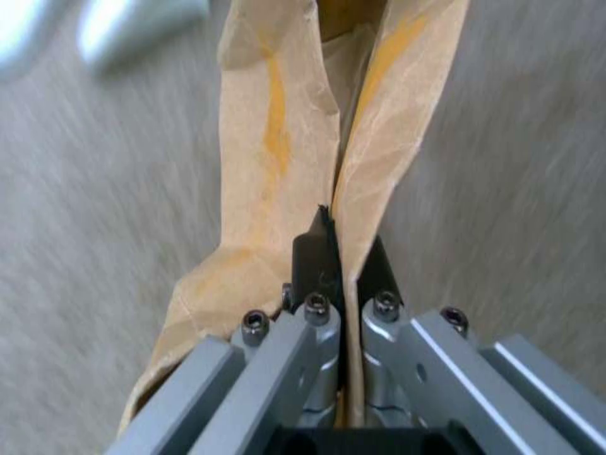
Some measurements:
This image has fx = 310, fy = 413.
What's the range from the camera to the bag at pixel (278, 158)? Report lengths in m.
0.178
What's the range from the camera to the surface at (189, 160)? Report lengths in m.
0.265
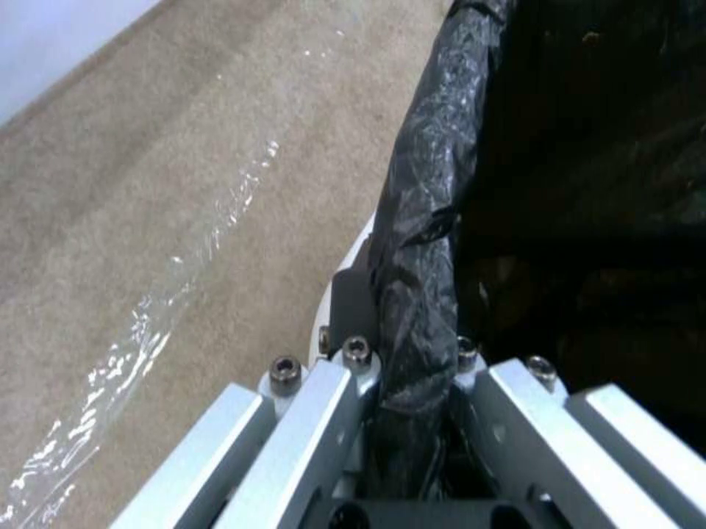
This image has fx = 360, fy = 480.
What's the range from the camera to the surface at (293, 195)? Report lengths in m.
0.513
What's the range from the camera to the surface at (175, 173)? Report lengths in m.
0.484
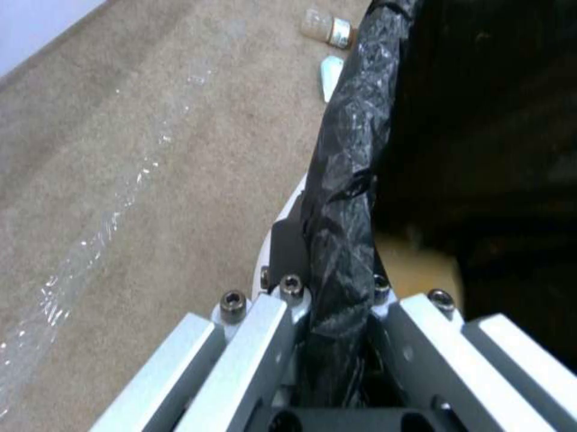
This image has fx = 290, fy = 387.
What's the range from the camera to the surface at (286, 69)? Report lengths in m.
0.730
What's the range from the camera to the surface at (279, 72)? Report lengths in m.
0.718
